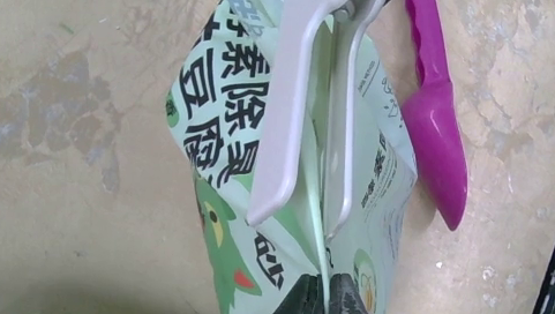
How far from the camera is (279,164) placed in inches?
4.74

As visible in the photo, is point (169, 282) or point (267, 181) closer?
point (267, 181)

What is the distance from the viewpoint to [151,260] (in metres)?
0.398

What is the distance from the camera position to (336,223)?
133 mm

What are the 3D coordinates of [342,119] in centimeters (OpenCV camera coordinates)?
(1.8, -1.0, 13.6)

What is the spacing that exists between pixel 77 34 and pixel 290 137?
35.8 cm

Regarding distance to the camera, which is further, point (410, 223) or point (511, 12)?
point (511, 12)

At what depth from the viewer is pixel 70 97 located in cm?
42.0

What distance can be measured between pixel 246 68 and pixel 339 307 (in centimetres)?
11.8

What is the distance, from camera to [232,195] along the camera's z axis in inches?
7.44

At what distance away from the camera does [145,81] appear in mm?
424

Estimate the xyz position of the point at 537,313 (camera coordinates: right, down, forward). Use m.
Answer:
(0.229, 0.137, 0.398)

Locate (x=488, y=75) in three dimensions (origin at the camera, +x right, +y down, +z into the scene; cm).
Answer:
(19.3, -7.5, 43.8)

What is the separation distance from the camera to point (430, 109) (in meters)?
0.373

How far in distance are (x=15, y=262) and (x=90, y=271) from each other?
0.174 ft

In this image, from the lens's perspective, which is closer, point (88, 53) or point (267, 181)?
point (267, 181)

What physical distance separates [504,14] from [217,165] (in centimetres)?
36.9

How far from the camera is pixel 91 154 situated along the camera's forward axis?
0.412 metres

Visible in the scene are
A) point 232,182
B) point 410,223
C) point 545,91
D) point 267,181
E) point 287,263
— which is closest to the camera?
point 267,181

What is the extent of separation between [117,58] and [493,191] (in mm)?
334

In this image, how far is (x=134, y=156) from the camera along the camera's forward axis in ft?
1.355

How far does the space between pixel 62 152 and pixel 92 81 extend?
61 millimetres

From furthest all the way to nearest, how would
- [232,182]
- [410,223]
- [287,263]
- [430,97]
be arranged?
[410,223], [430,97], [232,182], [287,263]
